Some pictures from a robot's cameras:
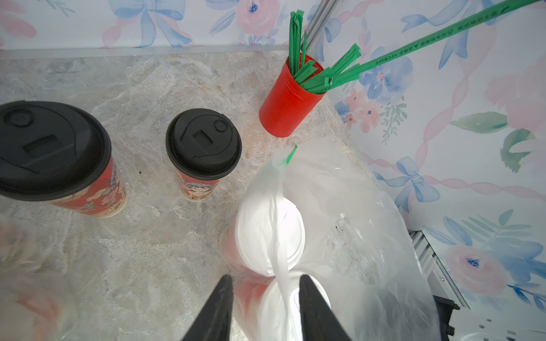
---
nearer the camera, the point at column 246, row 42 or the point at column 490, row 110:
point at column 490, row 110
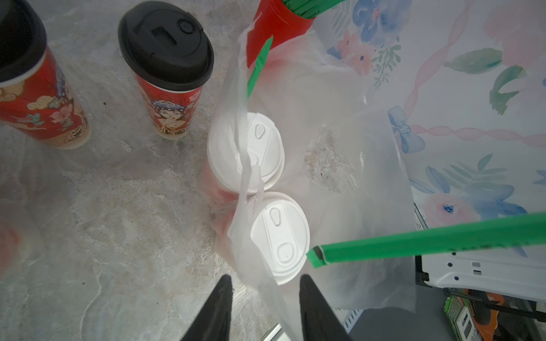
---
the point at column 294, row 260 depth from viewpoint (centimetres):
19.8
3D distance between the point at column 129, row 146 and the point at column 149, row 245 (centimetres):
15.0
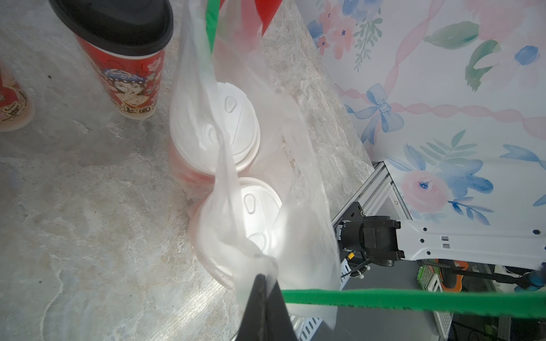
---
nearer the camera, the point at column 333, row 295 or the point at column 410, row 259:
point at column 333, row 295
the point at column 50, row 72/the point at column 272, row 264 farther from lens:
point at column 50, row 72
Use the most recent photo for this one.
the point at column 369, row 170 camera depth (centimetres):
59.6
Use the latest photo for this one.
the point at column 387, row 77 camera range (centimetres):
52.9
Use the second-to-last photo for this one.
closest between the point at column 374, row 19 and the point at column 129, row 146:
point at column 129, row 146
